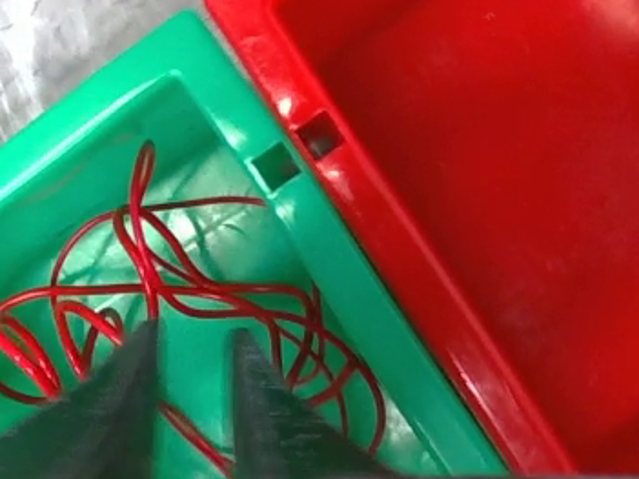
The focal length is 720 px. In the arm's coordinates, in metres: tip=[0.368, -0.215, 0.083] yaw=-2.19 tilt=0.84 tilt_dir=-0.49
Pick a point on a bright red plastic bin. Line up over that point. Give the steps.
Bright red plastic bin: pixel (527, 42)
Spot straight below the gripper: (232, 307)
Gap right in the image ≈ 0.080 m
Gap up in the image ≈ 0.074 m
Image right, in the arm's axes = (cos(yaw), sin(yaw)) = (cos(-2.19), sin(-2.19)) = (-0.580, -0.814)
Image up, in the arm's axes = (-sin(yaw), cos(yaw)) = (0.814, -0.580)
Move = gap right × image right + gap up × image up = 0.080 × (-0.580, -0.814) + 0.074 × (0.814, -0.580) = (0.014, -0.108) m
Target = tip + move = (0.368, -0.215) + (0.014, -0.108) = (0.382, -0.323) m
Length of the move = √(0.014² + (-0.108)²) = 0.109 m
Lined up before the move (within 0.02 m)? 0.109 ≥ 0.02, so no
